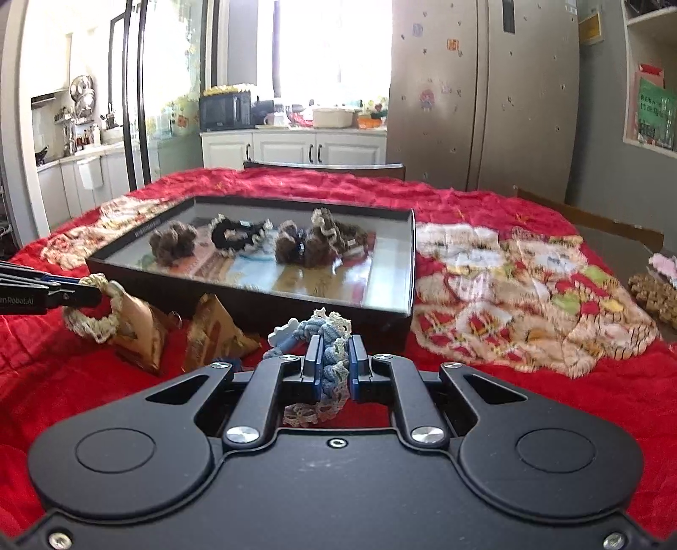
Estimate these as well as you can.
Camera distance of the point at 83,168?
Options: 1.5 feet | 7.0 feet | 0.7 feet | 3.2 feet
7.0 feet

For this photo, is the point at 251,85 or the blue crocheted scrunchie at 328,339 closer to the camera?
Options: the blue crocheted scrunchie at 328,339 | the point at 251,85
the blue crocheted scrunchie at 328,339

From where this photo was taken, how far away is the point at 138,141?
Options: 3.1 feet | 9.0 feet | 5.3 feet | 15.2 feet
5.3 feet

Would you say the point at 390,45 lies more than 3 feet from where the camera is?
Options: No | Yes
Yes

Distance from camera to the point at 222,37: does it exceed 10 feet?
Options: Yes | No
No

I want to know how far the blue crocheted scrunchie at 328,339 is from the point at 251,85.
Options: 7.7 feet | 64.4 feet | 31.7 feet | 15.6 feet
7.7 feet

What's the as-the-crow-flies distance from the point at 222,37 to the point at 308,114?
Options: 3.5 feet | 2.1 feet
3.5 feet

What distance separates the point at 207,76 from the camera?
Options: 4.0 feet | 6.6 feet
6.6 feet

